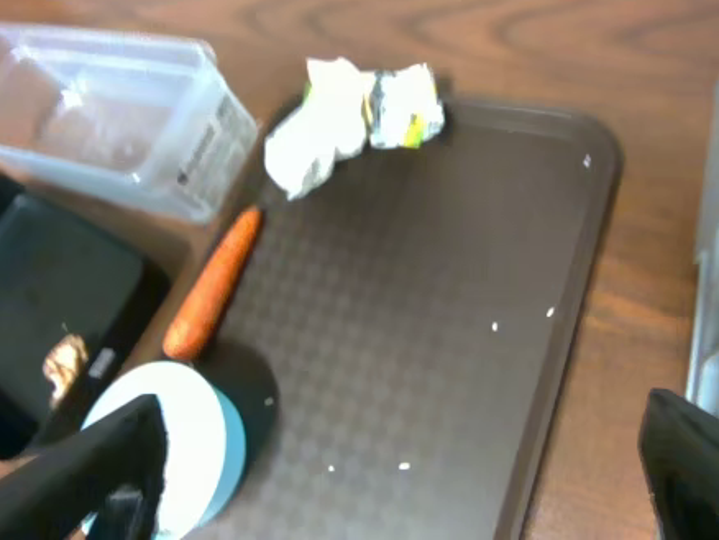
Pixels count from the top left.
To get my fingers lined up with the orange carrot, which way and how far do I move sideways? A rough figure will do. 167 mm to the left
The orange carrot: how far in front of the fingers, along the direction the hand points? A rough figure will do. approximately 277 mm
